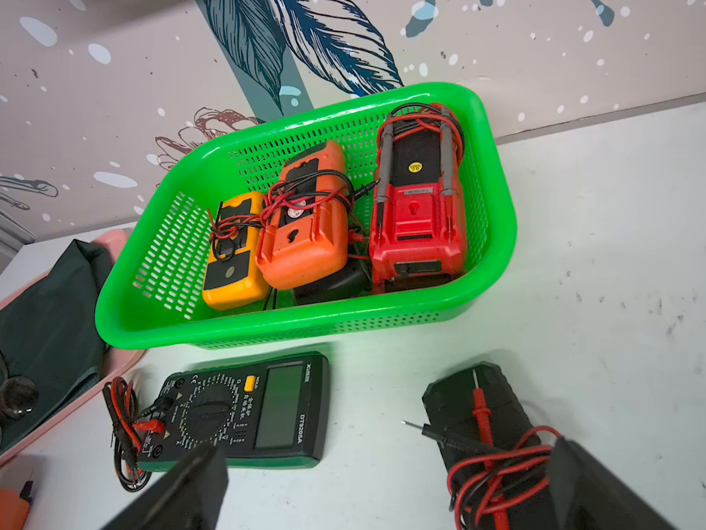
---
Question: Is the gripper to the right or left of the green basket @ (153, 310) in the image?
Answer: Right.

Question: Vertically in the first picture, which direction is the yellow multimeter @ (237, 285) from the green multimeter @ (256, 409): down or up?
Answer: Up.

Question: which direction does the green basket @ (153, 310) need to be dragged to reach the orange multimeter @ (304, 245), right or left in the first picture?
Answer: Right.

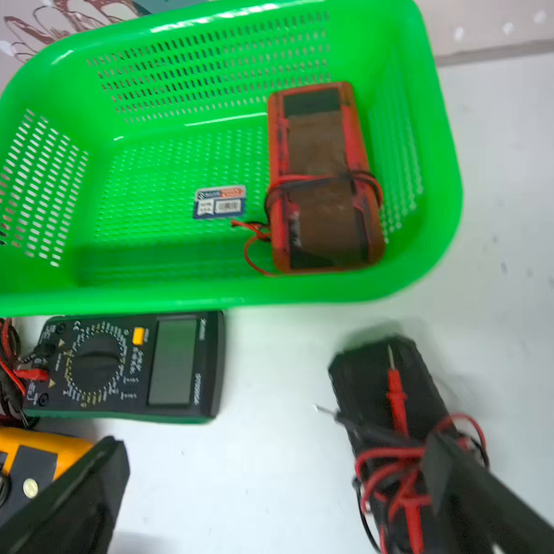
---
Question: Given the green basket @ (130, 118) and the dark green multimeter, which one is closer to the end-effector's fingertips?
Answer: The dark green multimeter.

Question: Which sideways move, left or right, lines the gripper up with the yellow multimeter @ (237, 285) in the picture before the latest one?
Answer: Left.

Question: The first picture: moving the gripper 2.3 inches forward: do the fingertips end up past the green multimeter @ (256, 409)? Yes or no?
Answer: No.

